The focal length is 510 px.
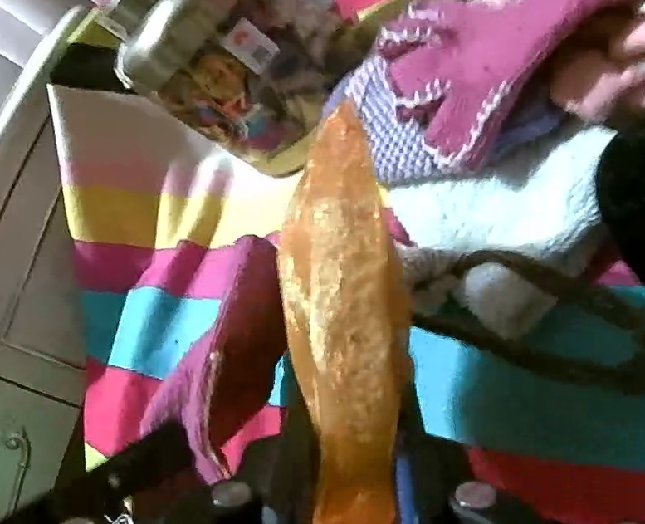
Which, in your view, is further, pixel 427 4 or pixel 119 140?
pixel 119 140

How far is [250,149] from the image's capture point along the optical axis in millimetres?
345

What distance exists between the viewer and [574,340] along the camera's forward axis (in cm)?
17.1

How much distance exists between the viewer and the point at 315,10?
0.310m

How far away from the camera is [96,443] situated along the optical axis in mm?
355

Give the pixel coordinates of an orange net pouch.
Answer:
(342, 286)

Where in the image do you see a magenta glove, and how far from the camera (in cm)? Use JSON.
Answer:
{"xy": [558, 20], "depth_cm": 13.8}

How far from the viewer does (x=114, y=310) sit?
16.63 inches

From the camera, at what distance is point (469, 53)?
176mm

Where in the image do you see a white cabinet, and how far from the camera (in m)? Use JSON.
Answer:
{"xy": [18, 244], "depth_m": 0.434}

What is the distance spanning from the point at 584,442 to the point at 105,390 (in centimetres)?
34.9

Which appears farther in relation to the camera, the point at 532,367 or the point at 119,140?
the point at 119,140

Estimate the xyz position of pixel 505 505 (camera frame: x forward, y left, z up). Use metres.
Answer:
(0.073, -0.029, -0.040)

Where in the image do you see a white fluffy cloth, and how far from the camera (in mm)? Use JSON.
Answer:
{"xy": [508, 211], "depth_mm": 188}

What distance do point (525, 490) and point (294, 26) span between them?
28.2 centimetres

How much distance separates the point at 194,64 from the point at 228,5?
0.041 meters

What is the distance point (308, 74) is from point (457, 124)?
15.6 cm

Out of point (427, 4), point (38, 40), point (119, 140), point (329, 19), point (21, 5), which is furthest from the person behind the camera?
point (38, 40)

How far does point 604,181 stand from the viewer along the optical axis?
141 millimetres

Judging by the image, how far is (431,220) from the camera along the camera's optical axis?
217mm

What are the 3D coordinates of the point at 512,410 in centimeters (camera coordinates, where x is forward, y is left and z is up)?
(17.7, -7.1, -5.5)
